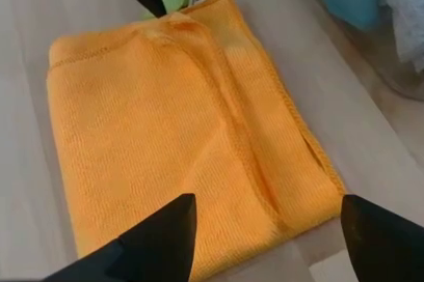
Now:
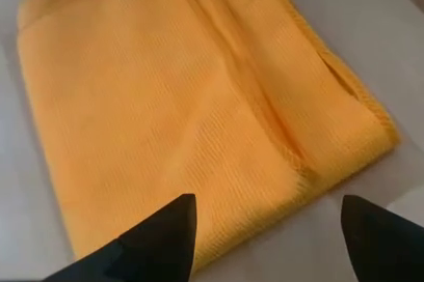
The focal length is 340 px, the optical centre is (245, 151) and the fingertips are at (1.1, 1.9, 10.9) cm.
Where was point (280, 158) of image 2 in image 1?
[261, 210]
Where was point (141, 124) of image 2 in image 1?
[150, 165]
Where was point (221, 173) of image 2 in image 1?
[214, 215]
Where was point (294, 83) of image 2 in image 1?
[278, 150]
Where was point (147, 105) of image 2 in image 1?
[156, 148]
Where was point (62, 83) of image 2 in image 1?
[85, 119]
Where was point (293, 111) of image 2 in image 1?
[274, 172]
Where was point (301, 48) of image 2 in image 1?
[287, 122]
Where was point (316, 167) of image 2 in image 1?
[287, 221]
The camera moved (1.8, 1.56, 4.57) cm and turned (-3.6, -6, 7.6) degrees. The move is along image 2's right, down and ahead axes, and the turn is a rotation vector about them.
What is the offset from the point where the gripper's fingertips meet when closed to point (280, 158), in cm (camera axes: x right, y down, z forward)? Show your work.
In image 1: (261, 210)
Lens distortion: small
Without the rotation = (261, 210) rotated by (3.6, 6, -7.6) degrees = (303, 184)
Shift in y = 184 − 158 = 26 px
Pixels from centre = 184 − 151 = 33 px
Depth = (focal length × move down − pixels from centre × move ahead) / shift = (340 × 1.56 − 33 × 4.57) / 26 = (530.4 − 150.81) / 26 = 379.59 / 26 = 14.6 cm
Right of the camera = (x − centre x) × depth / focal length = (280 − 245) × 14.6 / 340 = 1.5 cm
Down from the camera = (y − centre y) × depth / focal length = (158 − 151) × 14.6 / 340 = 0.3 cm
Offset = (right, down, depth) − fingertips = (1.5, 0.3, 14.6) − (1.1, 1.9, 10.9) = (0.4, -1.6, 3.7) cm
Between the fingers? no
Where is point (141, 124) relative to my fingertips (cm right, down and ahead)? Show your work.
In image 1: (150, 165)
Lens distortion: small
Without the rotation = (150, 165) rotated by (3.6, 6, -7.6) degrees = (189, 153)
Shift in x = 189 − 141 = 48 px
Pixels from centre = 189 − 245 = -56 px
Depth = (focal length × move right − pixels from centre × move ahead) / shift = (340 × 1.8 − (-56) × 4.57) / 48 = (612 − (-255.92)) / 48 = 867.92 / 48 = 18.1 cm
Right of the camera = (x − centre x) × depth / focal length = (141 − 245) × 18.1 / 340 = -5.5 cm
Down from the camera = (y − centre y) × depth / focal length = (124 − 151) × 18.1 / 340 = -1.4 cm
Offset = (right, down, depth) − fingertips = (-5.5, -1.4, 18.1) − (1.1, 1.9, 10.9) = (-6.6, -3.3, 7.2) cm
Between the fingers? no
